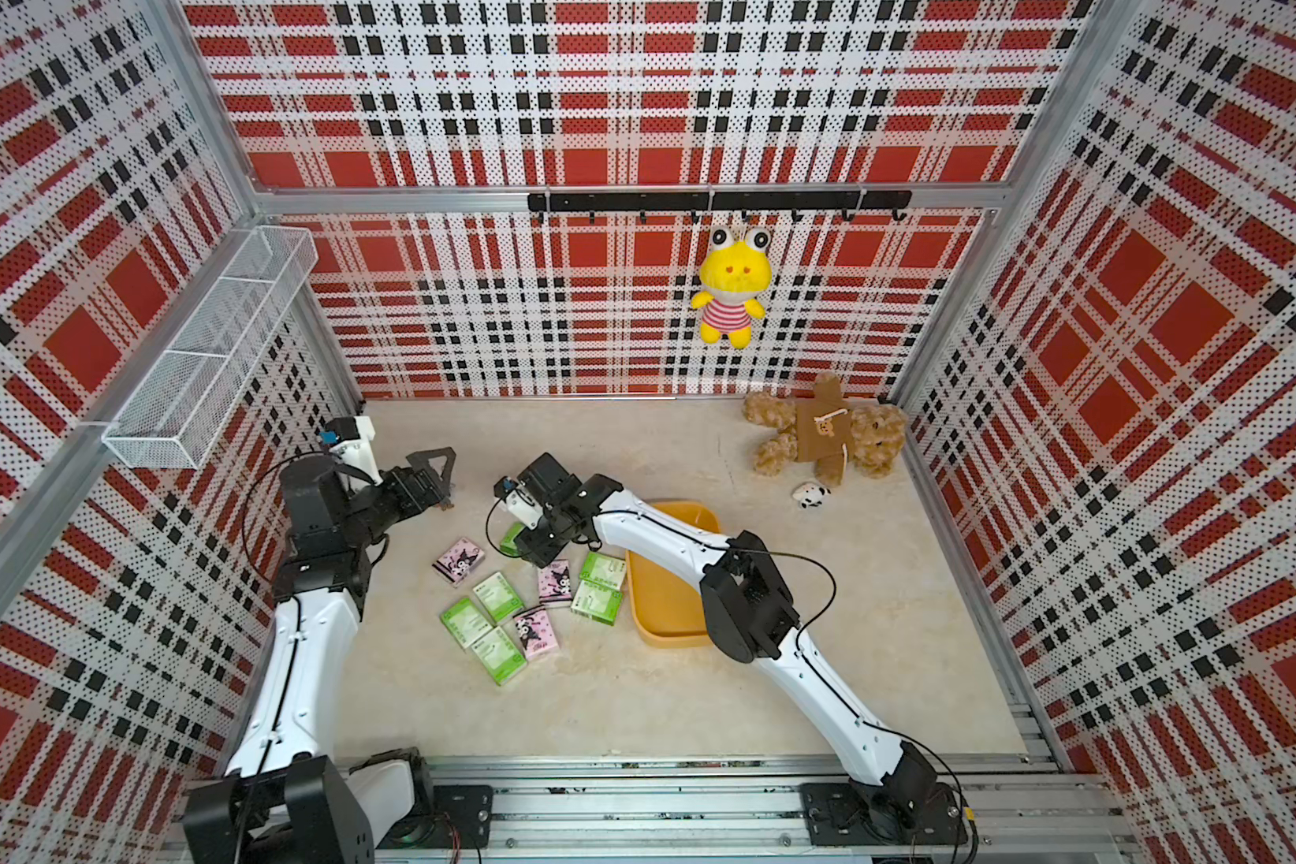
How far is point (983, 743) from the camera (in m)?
0.826
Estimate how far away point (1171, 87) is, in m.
0.680
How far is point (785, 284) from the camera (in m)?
1.080
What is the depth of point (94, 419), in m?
0.626
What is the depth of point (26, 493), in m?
0.563
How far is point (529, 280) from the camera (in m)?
1.066
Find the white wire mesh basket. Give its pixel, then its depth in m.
(173, 420), 0.696 m
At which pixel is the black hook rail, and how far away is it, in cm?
(845, 201), 89.9 cm
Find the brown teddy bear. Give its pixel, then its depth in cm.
(823, 429), 108.7 cm
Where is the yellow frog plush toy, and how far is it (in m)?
(735, 273), 0.936 m
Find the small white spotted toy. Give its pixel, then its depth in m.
(807, 495), 1.061 m
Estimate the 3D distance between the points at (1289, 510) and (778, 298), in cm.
72.9
